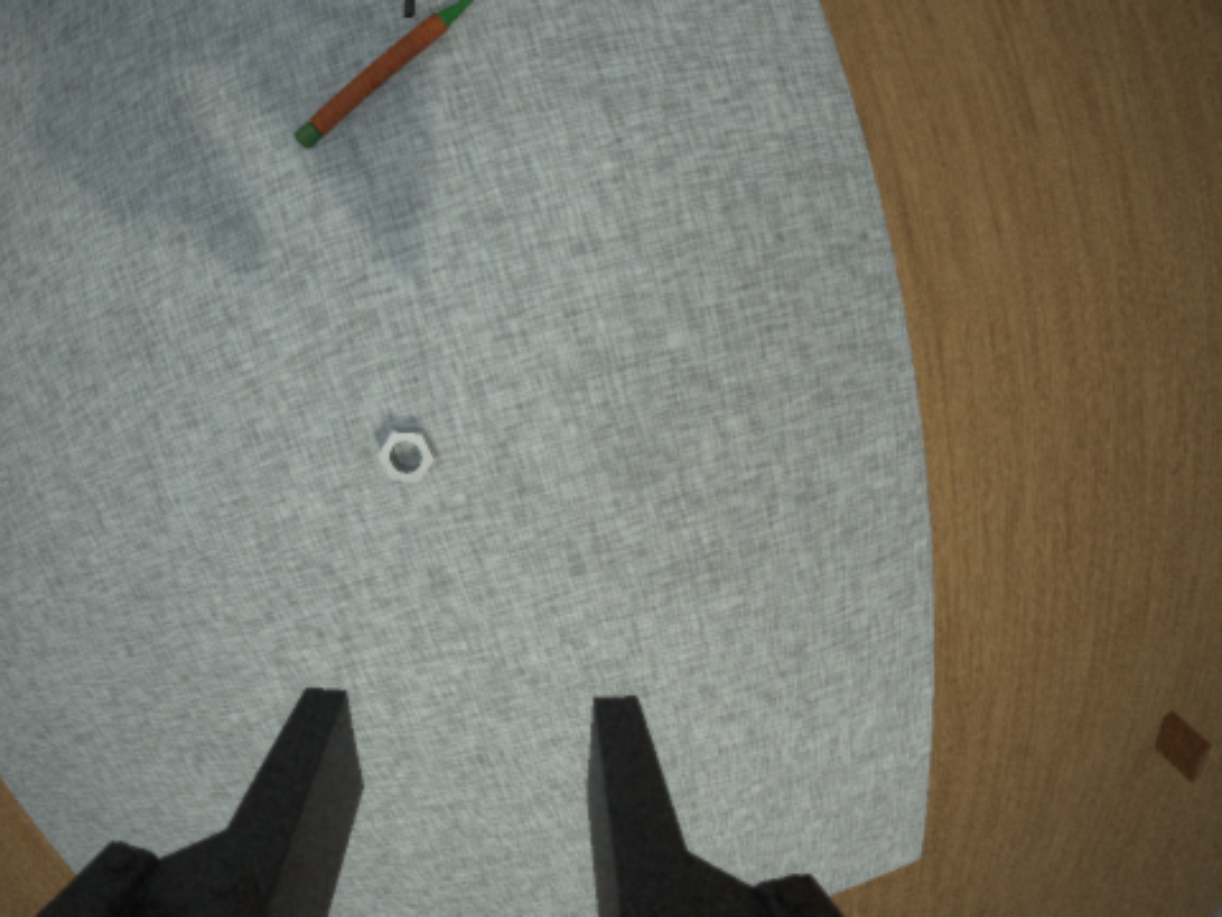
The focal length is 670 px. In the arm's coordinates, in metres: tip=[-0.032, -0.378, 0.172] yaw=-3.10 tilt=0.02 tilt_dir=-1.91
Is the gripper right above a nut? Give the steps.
Nut: pixel (400, 467)
Spot straight below the gripper: (502, 472)
Error right in the image ≈ -0.040 m
Error up in the image ≈ 0.003 m
Image right, in the arm's axes = (cos(yaw), sin(yaw)) = (cos(-3.10), sin(-3.10)) = (-0.999, -0.042)
Image up, in the arm's axes = (-sin(yaw), cos(yaw)) = (0.042, -0.999)
Move = error right × image right + error up × image up = -0.040 × (-0.999, -0.042) + 0.003 × (0.042, -0.999) = (0.040, -0.001) m
Goal = tip + move = (-0.032, -0.378) + (0.040, -0.001) = (0.008, -0.379) m
Distance to move = √(0.040² + (-0.001)²) = 0.040 m
Lined up (within 0.02 m)? 0.040 ≥ 0.02, so no
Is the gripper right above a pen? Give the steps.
Pen: pixel (378, 75)
Spot straight below the gripper: (502, 472)
Error right in the image ≈ -0.047 m
Error up in the image ≈ 0.155 m
Image right, in the arm's axes = (cos(yaw), sin(yaw)) = (cos(-3.10), sin(-3.10)) = (-0.999, -0.042)
Image up, in the arm's axes = (-sin(yaw), cos(yaw)) = (0.042, -0.999)
Move = error right × image right + error up × image up = -0.047 × (-0.999, -0.042) + 0.155 × (0.042, -0.999) = (0.053, -0.153) m
Goal = tip + move = (-0.032, -0.378) + (0.053, -0.153) = (0.021, -0.531) m
Distance to move = √(0.053² + (-0.153)²) = 0.162 m
Lined up (within 0.02 m)? 0.162 ≥ 0.02, so no
